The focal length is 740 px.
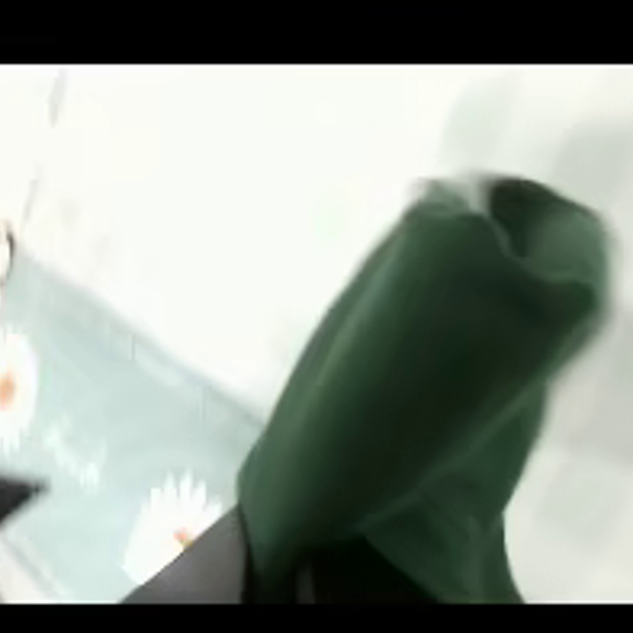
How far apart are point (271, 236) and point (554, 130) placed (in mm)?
199

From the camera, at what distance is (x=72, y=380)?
652 mm

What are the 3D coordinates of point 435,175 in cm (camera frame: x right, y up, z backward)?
(7.1, 8.5, -45.8)

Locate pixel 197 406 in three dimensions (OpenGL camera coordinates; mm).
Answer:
(-92, -70, -564)

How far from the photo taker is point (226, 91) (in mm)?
555

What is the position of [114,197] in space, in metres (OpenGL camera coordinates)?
(-0.172, 0.101, -0.626)

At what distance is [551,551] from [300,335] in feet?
0.694

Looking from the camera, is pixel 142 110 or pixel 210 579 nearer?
pixel 210 579

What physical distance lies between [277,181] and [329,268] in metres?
0.077

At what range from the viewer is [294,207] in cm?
51.9

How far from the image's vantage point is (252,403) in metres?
0.533

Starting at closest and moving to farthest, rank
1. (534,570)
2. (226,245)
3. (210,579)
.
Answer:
(210,579)
(534,570)
(226,245)

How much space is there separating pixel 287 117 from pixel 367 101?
0.064m

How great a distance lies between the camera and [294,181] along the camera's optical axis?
519 millimetres

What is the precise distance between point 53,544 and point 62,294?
0.231 m

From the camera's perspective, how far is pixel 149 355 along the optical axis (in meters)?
0.597

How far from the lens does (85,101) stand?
25.69 inches

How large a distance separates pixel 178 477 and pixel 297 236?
213 millimetres

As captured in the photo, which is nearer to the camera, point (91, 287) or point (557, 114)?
point (557, 114)

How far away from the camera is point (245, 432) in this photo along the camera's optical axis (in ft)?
1.753

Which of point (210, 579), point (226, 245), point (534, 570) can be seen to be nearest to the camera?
point (210, 579)

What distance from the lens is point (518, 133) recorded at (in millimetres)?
432

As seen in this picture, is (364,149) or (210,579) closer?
(210,579)
